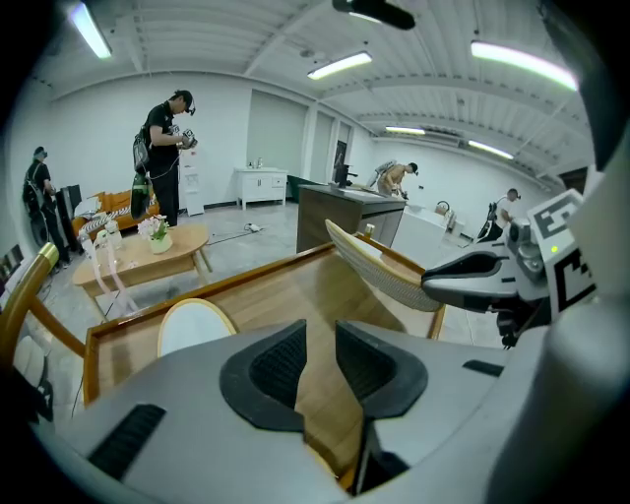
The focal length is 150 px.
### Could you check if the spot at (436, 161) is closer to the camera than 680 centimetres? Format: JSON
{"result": true}

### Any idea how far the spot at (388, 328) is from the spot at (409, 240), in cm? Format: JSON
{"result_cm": 195.2}

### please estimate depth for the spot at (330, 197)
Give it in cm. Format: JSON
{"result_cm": 75.4}

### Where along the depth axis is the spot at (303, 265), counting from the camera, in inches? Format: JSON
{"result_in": 11.9}

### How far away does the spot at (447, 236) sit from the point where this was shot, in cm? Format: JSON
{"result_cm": 314.6}

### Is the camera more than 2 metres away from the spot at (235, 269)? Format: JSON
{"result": false}

